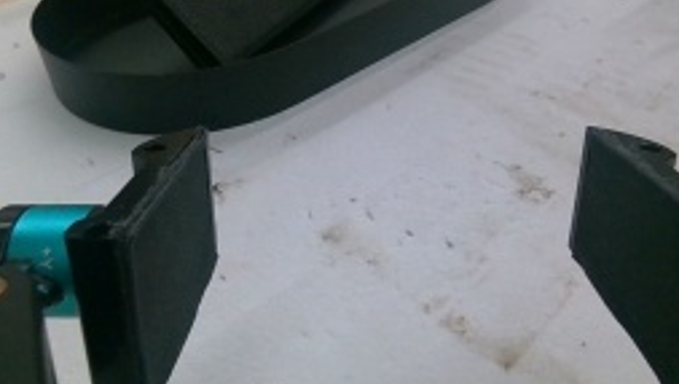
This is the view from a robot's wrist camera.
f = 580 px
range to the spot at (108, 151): 242 mm
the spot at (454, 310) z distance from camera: 177 mm
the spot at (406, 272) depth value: 188 mm
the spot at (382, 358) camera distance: 166 mm
